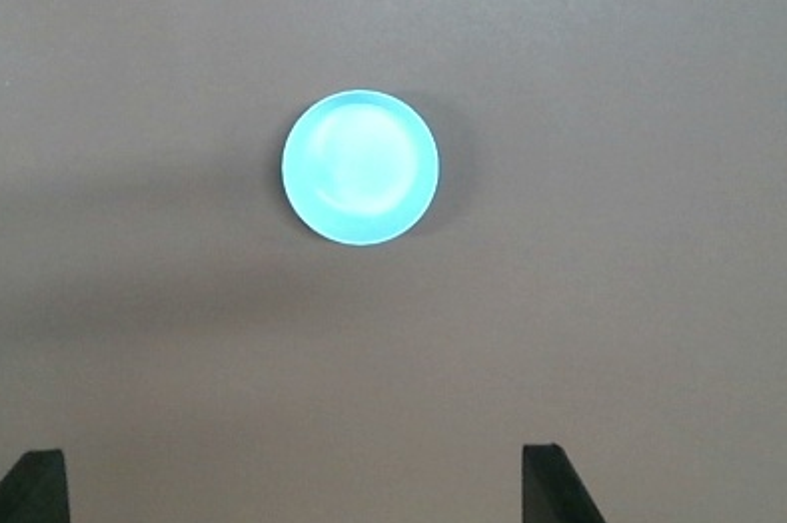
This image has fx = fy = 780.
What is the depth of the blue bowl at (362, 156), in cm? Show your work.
True size ≈ 12.3 cm
Opposite edges: (282, 167), (438, 167)
Size in pixels = 438 − 282 = 156 px
Distance = focal length × true size / size in pixels = 780 × 12.3 / 156 = 61.5 cm
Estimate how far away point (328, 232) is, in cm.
61.9
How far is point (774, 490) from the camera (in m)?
0.672
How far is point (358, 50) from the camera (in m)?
0.619
